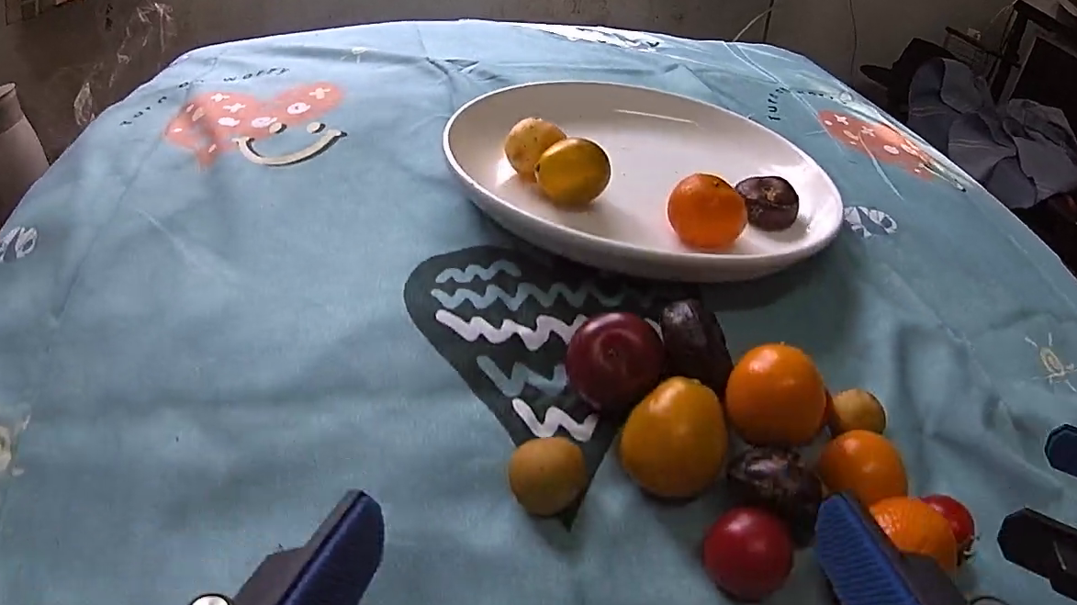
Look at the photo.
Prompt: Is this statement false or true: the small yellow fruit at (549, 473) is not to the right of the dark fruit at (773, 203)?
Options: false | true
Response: true

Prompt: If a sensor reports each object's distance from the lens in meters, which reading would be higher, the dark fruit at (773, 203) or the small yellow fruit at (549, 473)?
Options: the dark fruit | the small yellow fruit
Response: the dark fruit

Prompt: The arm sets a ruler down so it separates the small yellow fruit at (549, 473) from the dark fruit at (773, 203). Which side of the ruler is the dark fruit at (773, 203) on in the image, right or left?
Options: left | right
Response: right

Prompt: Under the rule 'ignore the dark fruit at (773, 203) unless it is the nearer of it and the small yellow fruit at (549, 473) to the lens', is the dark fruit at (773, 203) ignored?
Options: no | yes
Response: yes

